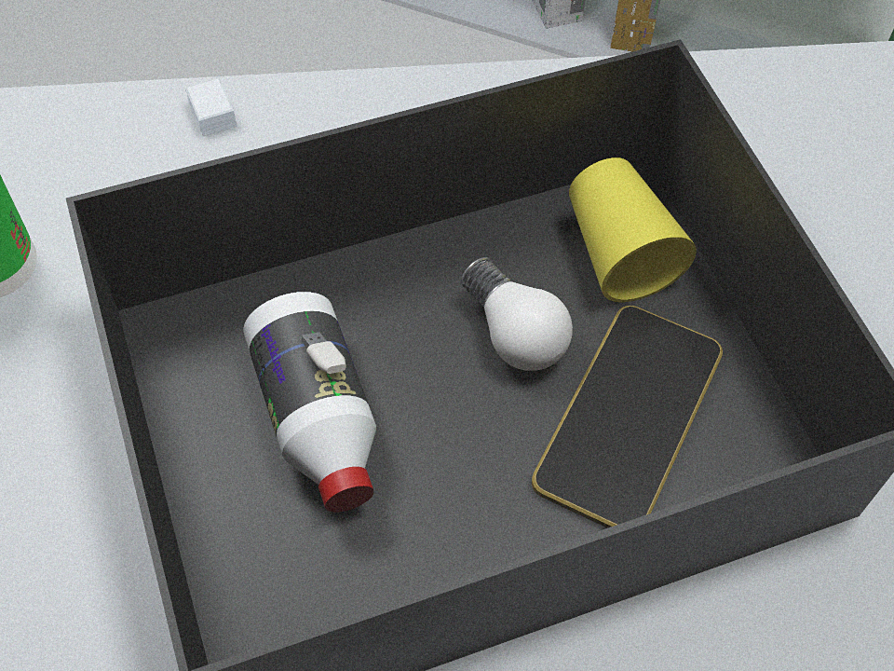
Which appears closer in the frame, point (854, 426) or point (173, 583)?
point (173, 583)

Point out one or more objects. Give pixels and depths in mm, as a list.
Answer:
- block (210, 107): 860 mm
- phone (628, 418): 737 mm

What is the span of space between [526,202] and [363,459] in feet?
0.81

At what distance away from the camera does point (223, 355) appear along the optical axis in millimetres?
767

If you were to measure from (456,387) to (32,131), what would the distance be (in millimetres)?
383

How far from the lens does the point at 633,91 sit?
0.78 metres

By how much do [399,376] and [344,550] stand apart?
4.85 inches

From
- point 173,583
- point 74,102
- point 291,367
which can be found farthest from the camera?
point 74,102

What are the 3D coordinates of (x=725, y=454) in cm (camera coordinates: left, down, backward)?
(-17.5, 7.5, -73.4)

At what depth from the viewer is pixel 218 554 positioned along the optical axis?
695mm

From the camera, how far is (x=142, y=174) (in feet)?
2.79

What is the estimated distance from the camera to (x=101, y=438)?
73.7 centimetres

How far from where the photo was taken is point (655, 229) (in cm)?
74.4

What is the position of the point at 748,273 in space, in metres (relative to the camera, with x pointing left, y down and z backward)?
(-0.195, -0.040, -0.757)

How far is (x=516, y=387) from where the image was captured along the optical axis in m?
0.76

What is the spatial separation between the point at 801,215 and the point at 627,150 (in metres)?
0.13

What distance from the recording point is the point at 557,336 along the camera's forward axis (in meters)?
0.73

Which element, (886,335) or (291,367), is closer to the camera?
(291,367)
